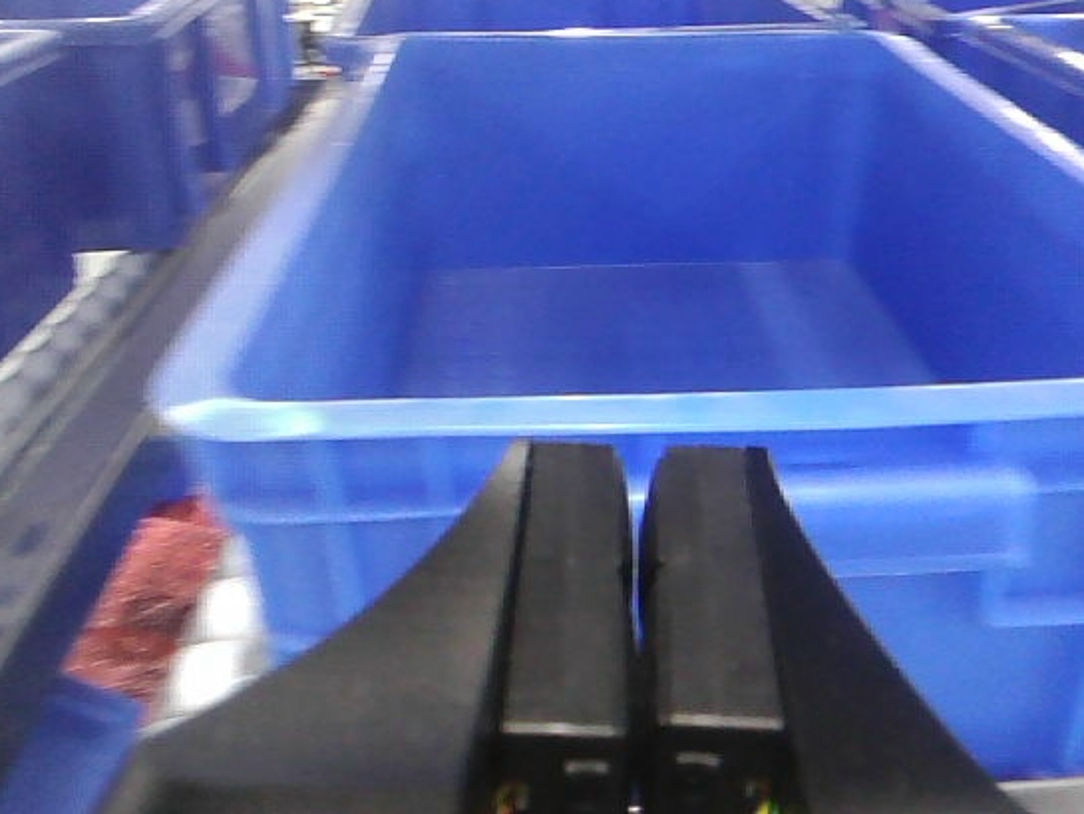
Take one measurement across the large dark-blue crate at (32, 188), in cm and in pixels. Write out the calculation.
True size ≈ 17.7 cm
Edges: (32, 32), (32, 327)
Apparent size = 327 - 32 = 295 px
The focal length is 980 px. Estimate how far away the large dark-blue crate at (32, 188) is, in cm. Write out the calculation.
Distance from the camera = focal length × true size / apparent size = 980 × 17.7 / 295 = 58.8 cm
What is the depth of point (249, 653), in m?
0.403
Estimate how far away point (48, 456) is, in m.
0.488
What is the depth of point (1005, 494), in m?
0.245
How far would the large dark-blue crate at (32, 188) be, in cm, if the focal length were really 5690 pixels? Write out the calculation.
Distance from the camera = focal length × true size / apparent size = 5690 × 17.7 / 295 = 341.4 cm
